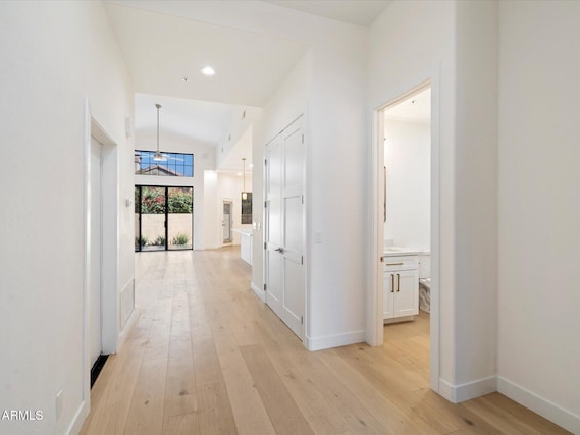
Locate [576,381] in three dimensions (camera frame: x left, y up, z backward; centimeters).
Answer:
(-172, -98, -177)

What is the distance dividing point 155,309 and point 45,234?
3109 millimetres

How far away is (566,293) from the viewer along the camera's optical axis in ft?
6.03

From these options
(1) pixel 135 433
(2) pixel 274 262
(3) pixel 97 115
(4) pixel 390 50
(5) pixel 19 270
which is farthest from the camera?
(2) pixel 274 262

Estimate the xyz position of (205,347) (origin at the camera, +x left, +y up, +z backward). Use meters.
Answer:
(0.84, -1.29, -2.99)

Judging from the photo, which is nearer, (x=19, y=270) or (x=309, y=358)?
(x=19, y=270)

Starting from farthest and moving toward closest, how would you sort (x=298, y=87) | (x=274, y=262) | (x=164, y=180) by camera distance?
(x=164, y=180), (x=274, y=262), (x=298, y=87)

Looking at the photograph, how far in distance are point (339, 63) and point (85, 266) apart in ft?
9.26

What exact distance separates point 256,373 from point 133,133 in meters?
3.13

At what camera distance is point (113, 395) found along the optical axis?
221cm

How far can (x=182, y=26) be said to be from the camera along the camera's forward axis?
271 centimetres

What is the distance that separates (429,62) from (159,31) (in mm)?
2378

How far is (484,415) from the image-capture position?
193 centimetres

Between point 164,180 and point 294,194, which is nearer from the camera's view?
point 294,194

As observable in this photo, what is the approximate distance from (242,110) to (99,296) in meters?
4.71

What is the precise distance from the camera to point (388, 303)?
11.6ft

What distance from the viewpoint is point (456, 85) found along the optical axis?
208cm

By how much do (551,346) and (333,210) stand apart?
189cm

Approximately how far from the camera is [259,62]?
10.9ft

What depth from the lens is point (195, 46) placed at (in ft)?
9.87

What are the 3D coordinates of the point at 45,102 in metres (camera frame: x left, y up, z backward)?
(1.14, 0.54, -1.43)

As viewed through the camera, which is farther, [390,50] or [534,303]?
[390,50]

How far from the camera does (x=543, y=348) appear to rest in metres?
1.94
